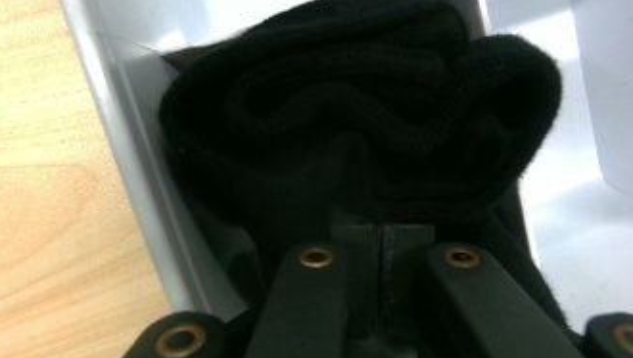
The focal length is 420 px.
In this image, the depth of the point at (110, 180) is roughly 5.1 inches.
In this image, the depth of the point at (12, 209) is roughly 5.0 inches.
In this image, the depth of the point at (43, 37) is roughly 4.7 inches.
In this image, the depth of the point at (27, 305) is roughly 5.2 inches.
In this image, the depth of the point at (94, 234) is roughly 5.2 inches.
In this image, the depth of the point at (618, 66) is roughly 4.8 inches.
